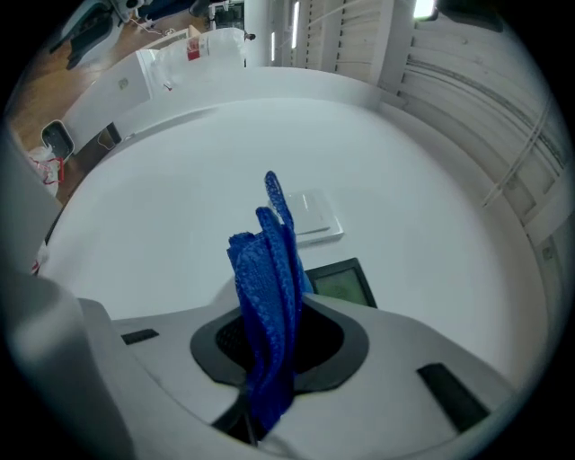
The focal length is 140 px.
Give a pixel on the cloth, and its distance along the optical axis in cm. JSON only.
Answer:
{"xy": [269, 270], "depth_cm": 7.7}

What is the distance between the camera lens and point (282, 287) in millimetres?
75

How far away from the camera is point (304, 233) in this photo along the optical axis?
0.540 feet

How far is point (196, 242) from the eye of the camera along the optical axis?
0.158 meters

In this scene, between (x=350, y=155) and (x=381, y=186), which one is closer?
(x=381, y=186)

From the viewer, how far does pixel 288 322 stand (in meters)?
0.069

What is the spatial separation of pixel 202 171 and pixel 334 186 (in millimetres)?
270

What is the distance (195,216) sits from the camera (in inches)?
7.17

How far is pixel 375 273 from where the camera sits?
14.4 centimetres

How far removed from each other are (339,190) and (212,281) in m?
0.234

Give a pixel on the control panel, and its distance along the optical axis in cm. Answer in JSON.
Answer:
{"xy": [341, 281], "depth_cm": 12.9}

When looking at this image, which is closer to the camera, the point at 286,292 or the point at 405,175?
the point at 286,292

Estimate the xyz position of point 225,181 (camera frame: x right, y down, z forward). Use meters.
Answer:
(-0.114, -0.083, 0.228)

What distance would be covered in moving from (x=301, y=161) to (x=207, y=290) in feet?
0.925

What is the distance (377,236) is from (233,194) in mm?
231

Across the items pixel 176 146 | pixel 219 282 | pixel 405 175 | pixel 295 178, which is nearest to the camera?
pixel 219 282

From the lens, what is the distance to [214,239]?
16.2cm

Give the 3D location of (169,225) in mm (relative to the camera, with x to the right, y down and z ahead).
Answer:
(-181, -2, 169)

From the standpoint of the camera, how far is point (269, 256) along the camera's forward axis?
0.272ft
